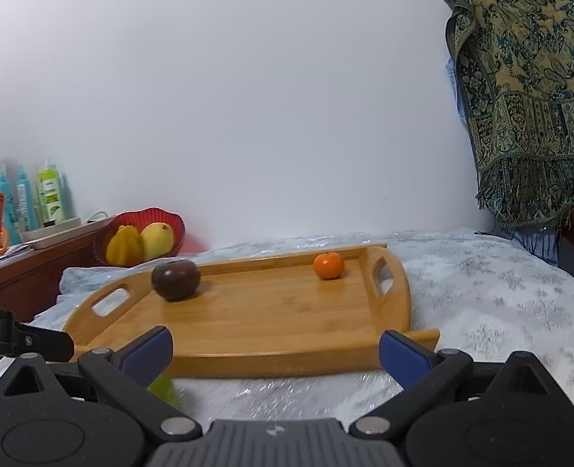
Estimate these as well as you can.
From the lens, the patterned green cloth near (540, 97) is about 21 in away.
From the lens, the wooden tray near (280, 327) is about 12 in away.
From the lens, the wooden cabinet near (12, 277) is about 18 in away.
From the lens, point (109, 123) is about 32 in away.
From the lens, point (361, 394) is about 8 in away.
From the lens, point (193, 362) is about 9 in away.
